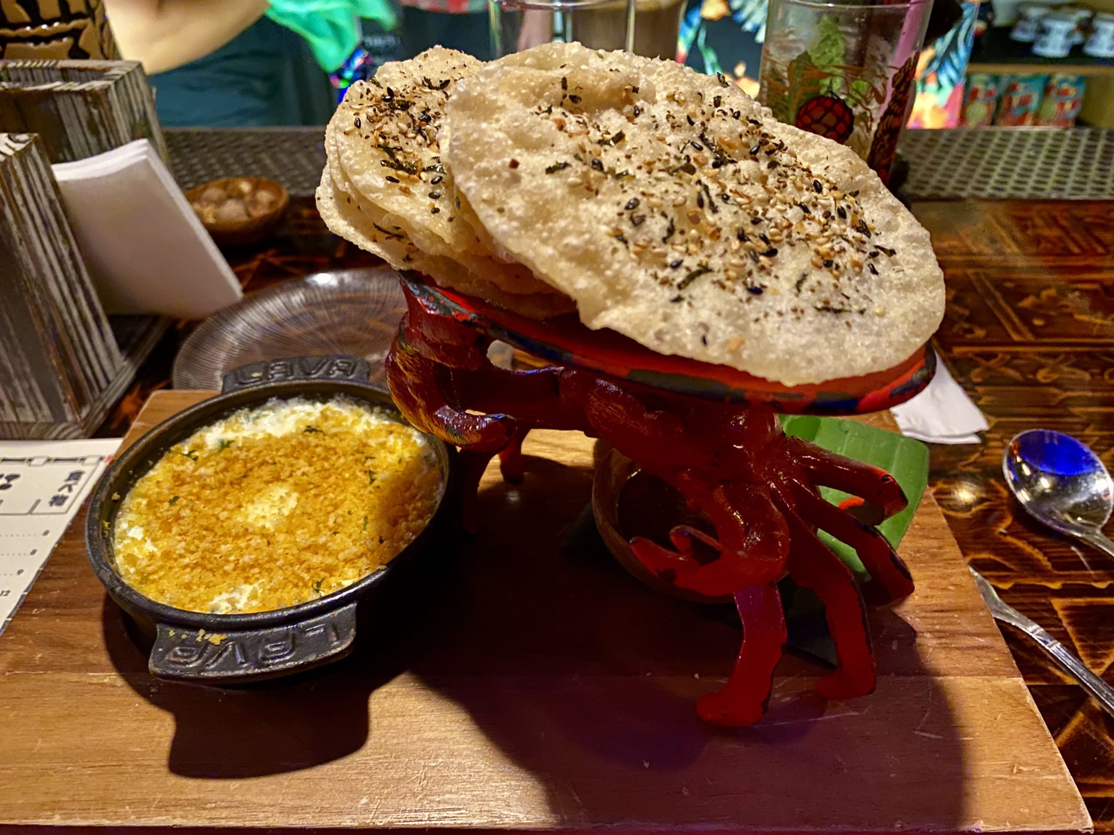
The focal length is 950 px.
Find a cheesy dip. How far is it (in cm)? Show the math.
Location: (275, 507)
Edges: (115, 553), (436, 458)
Size in the image = √((436 - 115)² + (553 - 458)²) = 335 px
Physical size ≈ 12.0 cm
Depth = focal length · physical size / size in the image = 950 · 12.0 / 335 = 34.0 cm
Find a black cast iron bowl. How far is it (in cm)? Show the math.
Location: (259, 629)
Edges: (182, 679), (355, 359)
Size in the image = √((355 - 182)² + (679 - 359)²) = 364 px
Physical size ≈ 11.3 cm
Depth = focal length · physical size / size in the image = 950 · 11.3 / 364 = 29.5 cm
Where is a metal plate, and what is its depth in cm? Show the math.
Location: (296, 325)
Edges: (174, 361), (404, 298)
Size in the image = √((404 - 174)² + (361 - 298)²) = 238 px
Physical size ≈ 12.3 cm
Depth = focal length · physical size / size in the image = 950 · 12.3 / 238 = 49.1 cm
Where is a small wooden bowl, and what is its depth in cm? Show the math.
Location: (247, 224)
Edges: (191, 206), (285, 208)
Size in the image = √((285 - 191)² + (208 - 206)²) = 94 px
Physical size ≈ 5.6 cm
Depth = focal length · physical size / size in the image = 950 · 5.6 / 94 = 56.6 cm
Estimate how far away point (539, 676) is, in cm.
31.3
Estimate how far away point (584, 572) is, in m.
0.343
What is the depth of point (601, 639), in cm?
32.3
